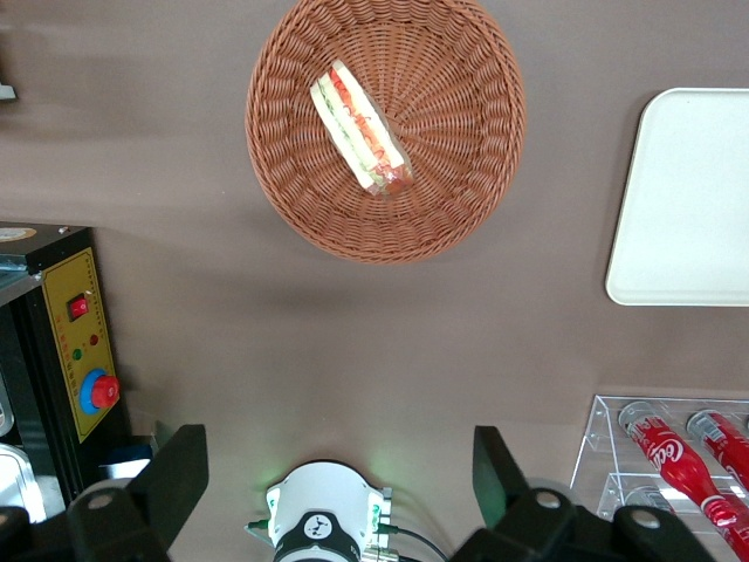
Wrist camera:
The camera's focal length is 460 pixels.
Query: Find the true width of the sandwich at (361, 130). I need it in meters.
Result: I'd estimate 0.052 meters.
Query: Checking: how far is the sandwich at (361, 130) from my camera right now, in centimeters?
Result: It's about 43.6 centimeters away.
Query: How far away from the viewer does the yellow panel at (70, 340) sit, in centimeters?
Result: I'd say 53.7 centimeters.
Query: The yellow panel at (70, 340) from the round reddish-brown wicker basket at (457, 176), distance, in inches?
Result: I get 19.6 inches.
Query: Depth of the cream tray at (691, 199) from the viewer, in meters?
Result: 0.557 meters from the camera.
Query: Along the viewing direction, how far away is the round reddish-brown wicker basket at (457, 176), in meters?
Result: Looks like 0.538 meters.
